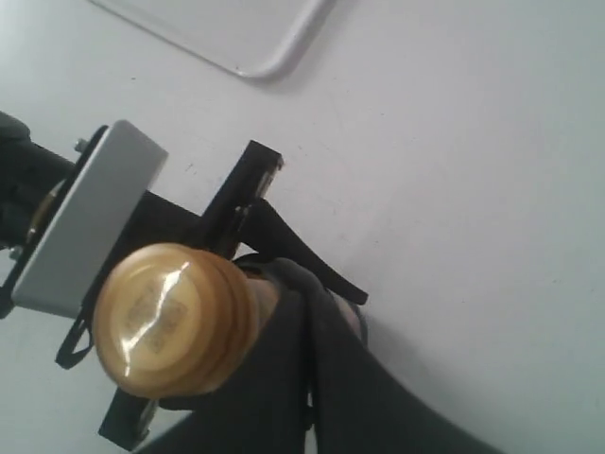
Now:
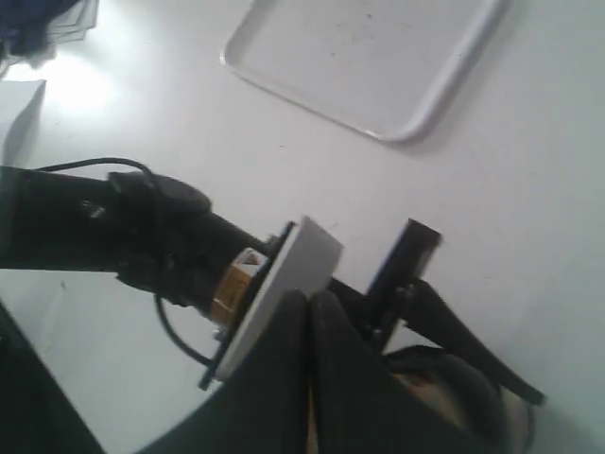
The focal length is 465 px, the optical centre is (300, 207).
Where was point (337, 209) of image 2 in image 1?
[197, 147]
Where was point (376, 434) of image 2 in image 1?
on the gripper
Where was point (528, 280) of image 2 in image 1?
[373, 210]
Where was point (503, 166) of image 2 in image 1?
[355, 105]
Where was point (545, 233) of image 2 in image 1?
[389, 167]
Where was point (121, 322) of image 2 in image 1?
out of view
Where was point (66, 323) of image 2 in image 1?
out of view
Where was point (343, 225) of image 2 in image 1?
[203, 164]
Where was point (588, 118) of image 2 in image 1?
[429, 61]
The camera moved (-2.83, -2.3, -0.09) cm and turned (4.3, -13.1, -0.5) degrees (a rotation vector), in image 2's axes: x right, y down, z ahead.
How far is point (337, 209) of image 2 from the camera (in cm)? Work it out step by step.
Same point in image 1: (197, 147)
Lens distortion: small
With the camera's turn undone = (197, 147) rotated by (-4.3, 13.1, 0.5) degrees = (306, 183)
Parallax in x = 306 − 337 = -31 px
Pixels from centre = 306 − 300 = 6 px
Depth = (focal length × move right − pixels from centre × move ahead) ÷ parallax = (465 × (-2.83) − 6 × (-0.09)) ÷ (-31) = (-1315.95 − (-0.54)) ÷ (-31) = -1315.41 ÷ (-31) = 42.4 cm
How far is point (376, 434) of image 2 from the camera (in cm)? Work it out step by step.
Same point in image 1: it moves with the camera, so can't triangulate
Depth ≈ 6.3 cm
